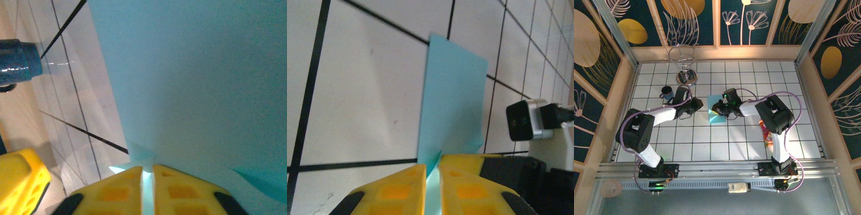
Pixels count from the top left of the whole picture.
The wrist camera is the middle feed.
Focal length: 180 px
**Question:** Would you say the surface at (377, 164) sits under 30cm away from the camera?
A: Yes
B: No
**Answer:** A

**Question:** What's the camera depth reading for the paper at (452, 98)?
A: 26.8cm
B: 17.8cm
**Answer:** B

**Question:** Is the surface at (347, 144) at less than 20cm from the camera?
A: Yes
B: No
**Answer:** A

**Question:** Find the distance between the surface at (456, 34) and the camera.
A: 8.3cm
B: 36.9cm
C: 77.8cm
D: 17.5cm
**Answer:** D

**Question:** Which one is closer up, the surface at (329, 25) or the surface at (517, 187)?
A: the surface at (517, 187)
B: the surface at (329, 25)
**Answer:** B

